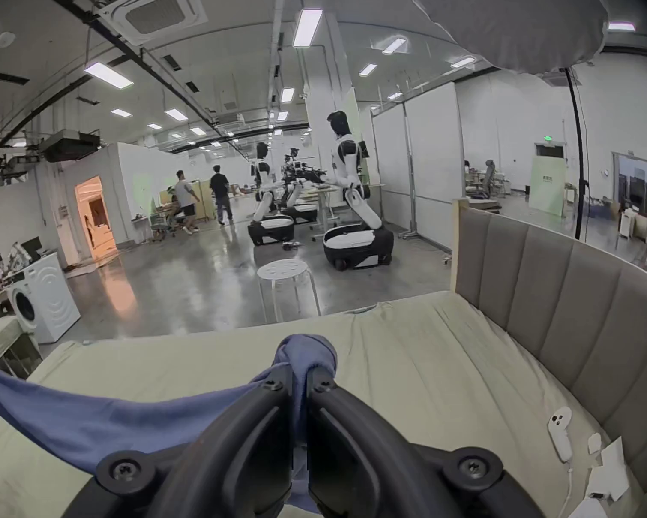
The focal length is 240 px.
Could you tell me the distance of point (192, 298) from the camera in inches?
88.84

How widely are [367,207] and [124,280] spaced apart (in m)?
3.766

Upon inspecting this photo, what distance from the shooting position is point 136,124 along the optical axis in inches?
222.05

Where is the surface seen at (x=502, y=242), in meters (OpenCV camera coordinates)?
(0.573, -0.057, 0.648)

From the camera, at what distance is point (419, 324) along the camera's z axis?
2.594ft

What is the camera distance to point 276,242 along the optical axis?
147.94 inches

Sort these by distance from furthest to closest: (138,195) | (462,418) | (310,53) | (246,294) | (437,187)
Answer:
(138,195) > (310,53) > (437,187) > (246,294) > (462,418)

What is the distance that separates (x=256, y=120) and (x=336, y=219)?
524.9 cm

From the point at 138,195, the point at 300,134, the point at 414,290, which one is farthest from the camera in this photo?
the point at 300,134

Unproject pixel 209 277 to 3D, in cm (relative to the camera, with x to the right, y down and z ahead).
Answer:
(-139.8, 22.5, 278.1)

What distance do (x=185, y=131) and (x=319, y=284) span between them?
296.01 inches

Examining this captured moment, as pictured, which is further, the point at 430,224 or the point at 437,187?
the point at 430,224

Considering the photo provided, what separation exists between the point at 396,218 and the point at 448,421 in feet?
11.562

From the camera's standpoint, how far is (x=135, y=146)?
5.446 m

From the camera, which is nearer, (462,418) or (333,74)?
(462,418)

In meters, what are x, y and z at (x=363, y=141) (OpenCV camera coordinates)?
(0.395, -1.111, 2.149)

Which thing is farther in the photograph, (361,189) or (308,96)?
(308,96)

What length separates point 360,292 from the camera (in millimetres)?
2044

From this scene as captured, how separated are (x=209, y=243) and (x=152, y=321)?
9.434 feet

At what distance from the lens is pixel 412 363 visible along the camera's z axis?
2.033 ft

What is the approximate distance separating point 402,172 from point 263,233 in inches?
87.34

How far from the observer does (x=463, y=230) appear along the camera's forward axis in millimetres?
844

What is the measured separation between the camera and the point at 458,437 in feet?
1.234
